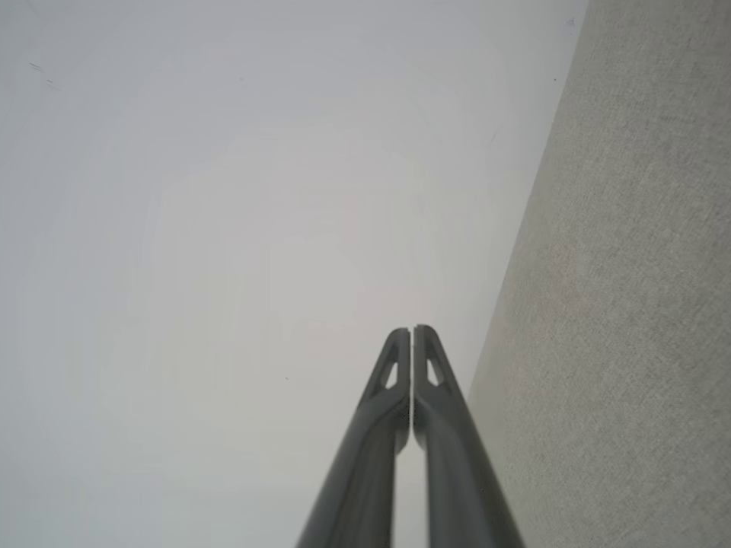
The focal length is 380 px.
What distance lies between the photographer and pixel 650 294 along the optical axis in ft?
0.600

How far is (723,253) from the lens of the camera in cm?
14.2

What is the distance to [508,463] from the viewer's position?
0.361 metres

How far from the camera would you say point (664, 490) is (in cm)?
16.2

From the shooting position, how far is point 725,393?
136 mm

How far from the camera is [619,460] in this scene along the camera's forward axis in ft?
0.642

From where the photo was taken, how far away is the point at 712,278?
0.481 ft

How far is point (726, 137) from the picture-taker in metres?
0.144

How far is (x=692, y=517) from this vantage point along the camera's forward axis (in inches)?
5.76
